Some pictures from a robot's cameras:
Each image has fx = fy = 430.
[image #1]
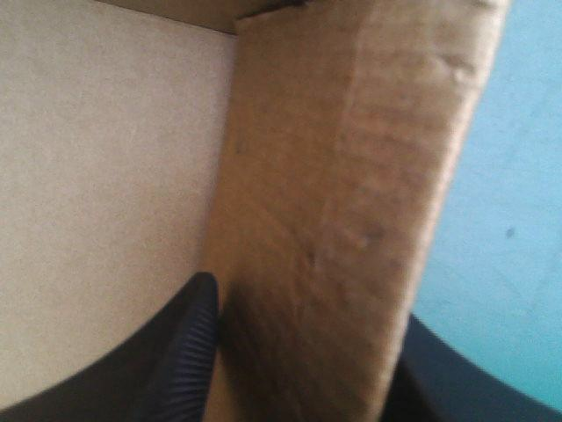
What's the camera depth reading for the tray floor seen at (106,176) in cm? 16.7 cm
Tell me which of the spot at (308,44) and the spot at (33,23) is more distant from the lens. the spot at (33,23)
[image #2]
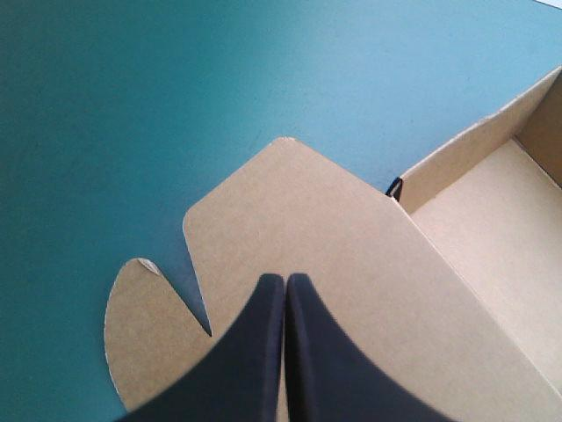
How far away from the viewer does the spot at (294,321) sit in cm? 9.3 cm
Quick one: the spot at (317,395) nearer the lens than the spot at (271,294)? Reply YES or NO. YES
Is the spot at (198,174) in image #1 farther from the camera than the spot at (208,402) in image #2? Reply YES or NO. YES
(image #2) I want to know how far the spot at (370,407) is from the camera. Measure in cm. 6.3 cm
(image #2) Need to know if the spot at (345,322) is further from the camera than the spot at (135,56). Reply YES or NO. NO
